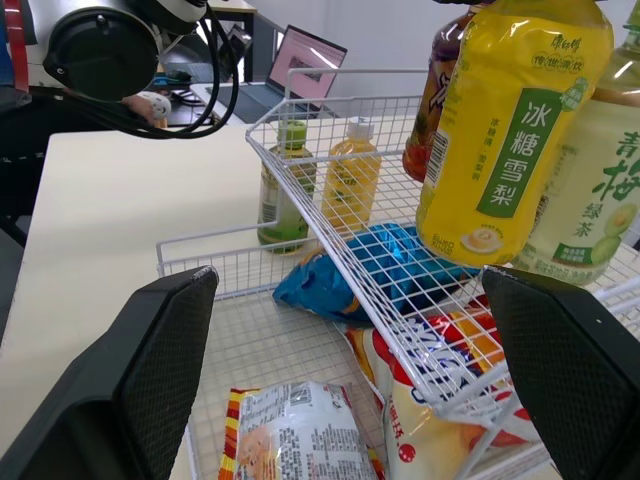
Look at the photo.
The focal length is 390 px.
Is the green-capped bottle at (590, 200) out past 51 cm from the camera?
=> nope
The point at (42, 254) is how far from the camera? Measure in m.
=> It's roughly 0.463 m from the lens.
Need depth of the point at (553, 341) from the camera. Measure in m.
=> Roughly 0.072 m.
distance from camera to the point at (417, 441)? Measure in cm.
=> Around 28.8 cm.
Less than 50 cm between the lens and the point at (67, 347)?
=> yep
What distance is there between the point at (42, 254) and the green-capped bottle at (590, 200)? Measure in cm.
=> Looks like 54.1 cm.
